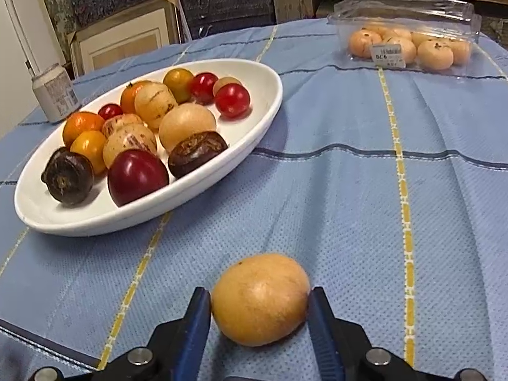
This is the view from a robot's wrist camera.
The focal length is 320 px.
Operator: What's the grasp width for the pale orange round fruit? Report lengths in meters.
Robot: 0.041 m wide.
Operator: Find the distance between the pale orange round fruit and the camera. Report lengths in meters.
Robot: That's 0.110 m.
